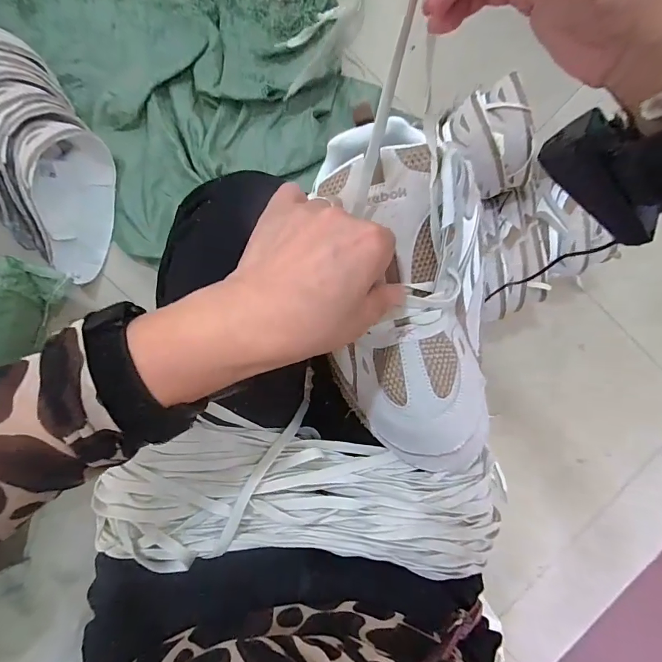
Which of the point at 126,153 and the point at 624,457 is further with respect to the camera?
the point at 624,457

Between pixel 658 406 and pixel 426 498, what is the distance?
2.441 ft

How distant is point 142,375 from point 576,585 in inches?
37.32

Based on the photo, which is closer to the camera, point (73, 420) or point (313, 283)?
point (73, 420)

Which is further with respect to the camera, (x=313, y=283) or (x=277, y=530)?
(x=277, y=530)

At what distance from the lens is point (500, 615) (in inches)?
29.82

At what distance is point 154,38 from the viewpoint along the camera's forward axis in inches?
26.60

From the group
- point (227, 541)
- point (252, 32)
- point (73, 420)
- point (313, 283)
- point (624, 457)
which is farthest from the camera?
point (624, 457)

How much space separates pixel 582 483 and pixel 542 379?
210 millimetres

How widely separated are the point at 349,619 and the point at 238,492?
0.342 feet

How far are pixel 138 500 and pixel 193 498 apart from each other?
0.141ft

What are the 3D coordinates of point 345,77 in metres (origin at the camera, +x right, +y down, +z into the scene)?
(0.025, -0.449, 0.724)

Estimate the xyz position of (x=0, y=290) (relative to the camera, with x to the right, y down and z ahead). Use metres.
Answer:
(-0.425, -0.051, 0.513)

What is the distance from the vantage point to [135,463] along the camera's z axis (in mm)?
292

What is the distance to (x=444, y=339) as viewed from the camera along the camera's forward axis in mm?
290

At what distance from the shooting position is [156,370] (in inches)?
6.77

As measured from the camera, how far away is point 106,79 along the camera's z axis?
0.687 metres

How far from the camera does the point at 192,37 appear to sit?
67.6 centimetres

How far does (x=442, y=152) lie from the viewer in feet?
0.862

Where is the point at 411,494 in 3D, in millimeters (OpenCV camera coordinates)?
(59, 120, 302)

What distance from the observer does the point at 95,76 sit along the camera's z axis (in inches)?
27.04

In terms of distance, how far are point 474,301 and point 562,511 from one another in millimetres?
683

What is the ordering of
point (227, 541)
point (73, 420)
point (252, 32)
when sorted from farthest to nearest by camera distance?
point (252, 32) > point (227, 541) > point (73, 420)
